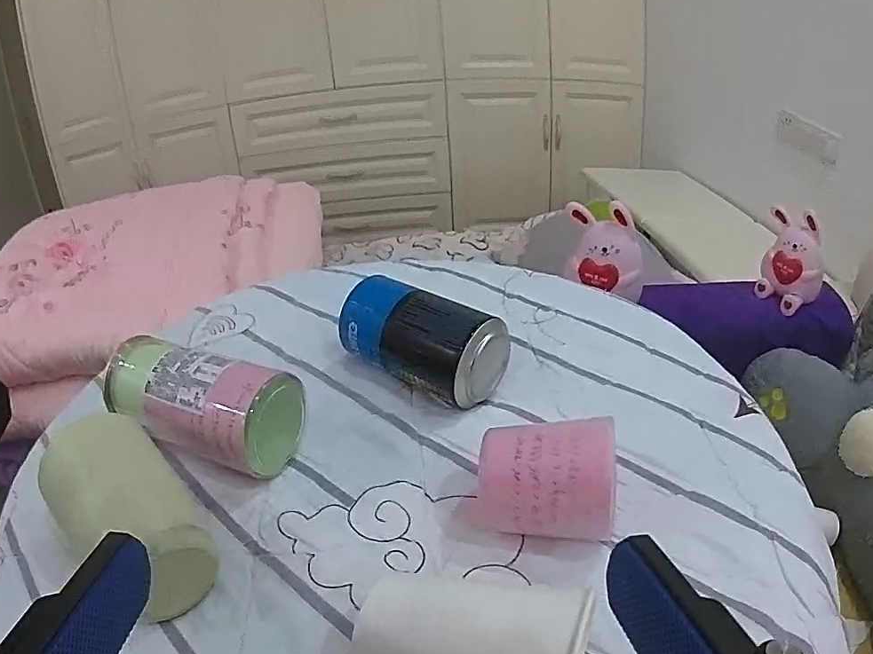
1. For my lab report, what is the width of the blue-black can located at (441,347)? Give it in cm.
about 6.2 centimeters
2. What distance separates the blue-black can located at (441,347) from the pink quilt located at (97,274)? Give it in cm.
about 95.1 centimeters
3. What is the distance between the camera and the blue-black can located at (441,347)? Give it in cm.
about 34.4 centimeters
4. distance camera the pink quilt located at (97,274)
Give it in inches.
about 40.4 inches
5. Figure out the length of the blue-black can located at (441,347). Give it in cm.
about 12.2 centimeters
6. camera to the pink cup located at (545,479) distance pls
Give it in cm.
about 24.9 centimeters
